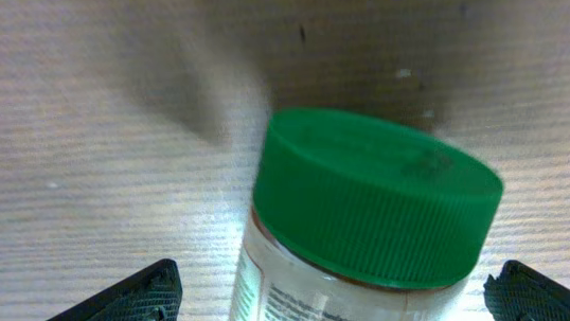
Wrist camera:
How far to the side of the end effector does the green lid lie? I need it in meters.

right 0.010 metres

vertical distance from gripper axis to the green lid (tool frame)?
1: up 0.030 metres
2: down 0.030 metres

1

